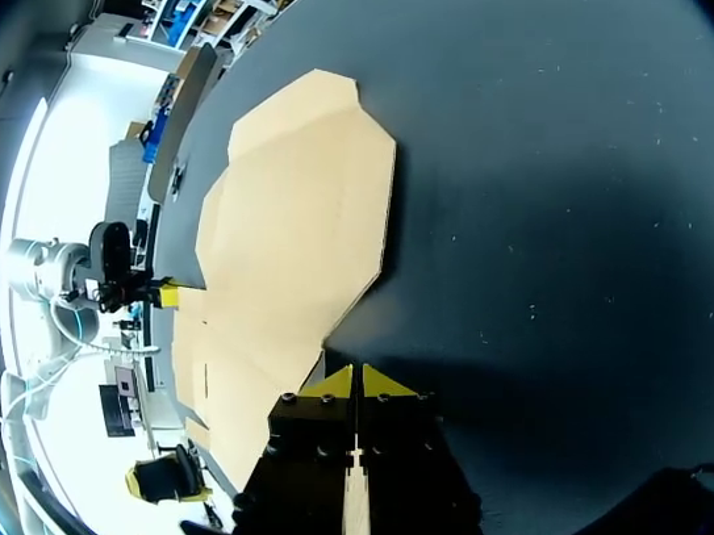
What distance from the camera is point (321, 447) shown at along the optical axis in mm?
64

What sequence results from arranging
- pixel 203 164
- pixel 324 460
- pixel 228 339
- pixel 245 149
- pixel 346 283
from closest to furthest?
pixel 324 460 < pixel 346 283 < pixel 228 339 < pixel 245 149 < pixel 203 164

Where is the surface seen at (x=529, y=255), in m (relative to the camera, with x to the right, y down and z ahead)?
(0.058, -0.004, 0.081)

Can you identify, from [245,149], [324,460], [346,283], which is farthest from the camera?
[245,149]

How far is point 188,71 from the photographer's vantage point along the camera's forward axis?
1.458 metres

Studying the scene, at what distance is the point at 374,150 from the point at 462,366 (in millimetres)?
105

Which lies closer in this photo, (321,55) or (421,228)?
(421,228)

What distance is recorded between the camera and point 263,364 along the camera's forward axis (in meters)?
0.179

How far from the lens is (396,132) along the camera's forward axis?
4.88 inches

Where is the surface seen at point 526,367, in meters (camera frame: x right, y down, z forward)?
(0.057, 0.033, 0.076)

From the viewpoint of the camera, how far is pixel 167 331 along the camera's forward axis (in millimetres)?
437

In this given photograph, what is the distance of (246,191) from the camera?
0.223 meters

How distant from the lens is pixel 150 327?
1.066 metres

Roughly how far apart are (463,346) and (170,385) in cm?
58.0

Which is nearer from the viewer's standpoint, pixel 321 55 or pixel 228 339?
pixel 321 55

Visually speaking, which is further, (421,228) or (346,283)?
(346,283)

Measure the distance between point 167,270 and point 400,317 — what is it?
53.6 cm

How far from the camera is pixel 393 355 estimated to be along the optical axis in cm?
11.2

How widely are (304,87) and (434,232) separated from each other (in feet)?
0.515

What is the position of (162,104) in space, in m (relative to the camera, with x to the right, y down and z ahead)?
(-2.184, -1.837, 2.130)

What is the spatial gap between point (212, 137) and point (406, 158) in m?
0.385

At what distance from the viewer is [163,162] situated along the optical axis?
135.5 cm

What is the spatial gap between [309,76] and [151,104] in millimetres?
3531
